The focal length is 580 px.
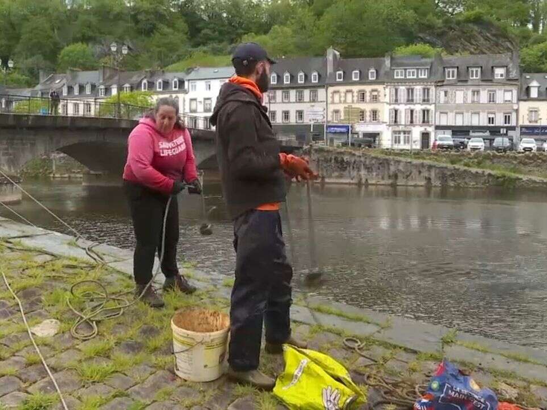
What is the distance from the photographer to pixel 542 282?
10.4 metres

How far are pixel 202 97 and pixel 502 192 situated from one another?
3807 centimetres

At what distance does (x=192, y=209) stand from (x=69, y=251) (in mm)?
15993

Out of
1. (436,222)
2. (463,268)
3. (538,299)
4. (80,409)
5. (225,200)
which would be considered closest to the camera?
(80,409)

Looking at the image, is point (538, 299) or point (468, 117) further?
point (468, 117)

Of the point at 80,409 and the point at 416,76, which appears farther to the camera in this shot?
the point at 416,76

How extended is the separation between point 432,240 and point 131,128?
52.8 feet

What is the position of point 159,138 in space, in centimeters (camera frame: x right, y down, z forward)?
(-97, -57, 492)

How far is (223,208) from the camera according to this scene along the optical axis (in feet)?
77.0

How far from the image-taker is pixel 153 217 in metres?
4.98

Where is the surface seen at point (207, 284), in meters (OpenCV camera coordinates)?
(-0.67, 0.81, 5.92)

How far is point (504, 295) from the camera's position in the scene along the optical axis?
934 cm

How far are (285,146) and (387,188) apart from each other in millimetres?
8048

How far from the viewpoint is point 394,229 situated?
1817 centimetres

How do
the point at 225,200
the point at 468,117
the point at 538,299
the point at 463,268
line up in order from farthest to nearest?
the point at 468,117 > the point at 463,268 > the point at 538,299 > the point at 225,200

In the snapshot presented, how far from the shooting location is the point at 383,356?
4.10 meters

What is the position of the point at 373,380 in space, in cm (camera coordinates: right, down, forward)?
(62, 108, 363)

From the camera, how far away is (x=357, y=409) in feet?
10.6

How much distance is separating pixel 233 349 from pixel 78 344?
1192mm

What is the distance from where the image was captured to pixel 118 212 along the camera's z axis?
70.6 ft

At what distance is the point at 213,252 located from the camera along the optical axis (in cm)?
1230

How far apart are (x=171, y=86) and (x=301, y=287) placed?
206ft

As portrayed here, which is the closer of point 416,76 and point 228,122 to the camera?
point 228,122
